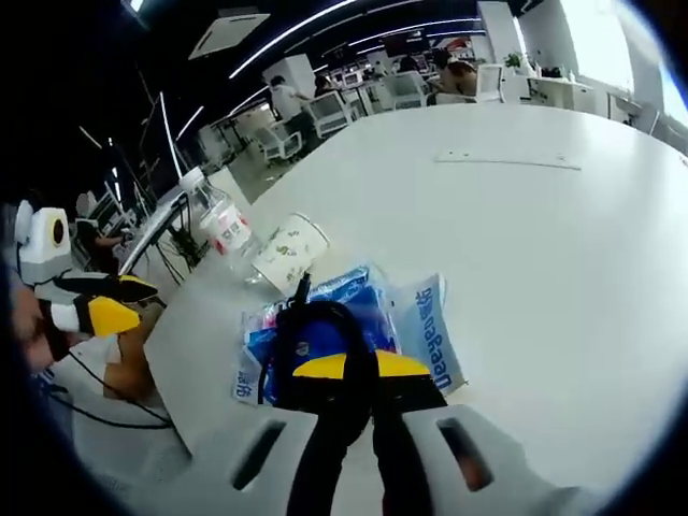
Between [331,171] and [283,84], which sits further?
[283,84]

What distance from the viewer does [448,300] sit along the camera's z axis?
183 millimetres

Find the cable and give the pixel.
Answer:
(312, 335)

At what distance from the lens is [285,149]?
104.85 inches

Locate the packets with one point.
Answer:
(425, 333)

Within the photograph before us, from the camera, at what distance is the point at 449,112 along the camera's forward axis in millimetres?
622

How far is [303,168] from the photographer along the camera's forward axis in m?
0.611

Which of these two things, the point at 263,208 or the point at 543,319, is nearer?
the point at 543,319

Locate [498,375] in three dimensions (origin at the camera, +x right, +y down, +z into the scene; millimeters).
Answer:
(104, 89, 121)

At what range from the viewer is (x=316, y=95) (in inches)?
97.47

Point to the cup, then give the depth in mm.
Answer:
[288,249], 238 mm

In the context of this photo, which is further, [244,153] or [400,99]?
[244,153]

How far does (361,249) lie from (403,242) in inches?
2.00

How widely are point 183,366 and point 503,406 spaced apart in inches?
14.63

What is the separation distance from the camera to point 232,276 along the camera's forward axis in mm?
335

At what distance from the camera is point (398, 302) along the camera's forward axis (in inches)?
7.56

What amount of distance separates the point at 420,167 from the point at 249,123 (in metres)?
5.646

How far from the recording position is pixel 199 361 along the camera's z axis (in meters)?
0.224

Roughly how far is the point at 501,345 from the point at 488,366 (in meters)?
0.019

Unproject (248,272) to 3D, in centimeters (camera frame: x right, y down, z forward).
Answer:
(-16.2, 3.2, 32.4)
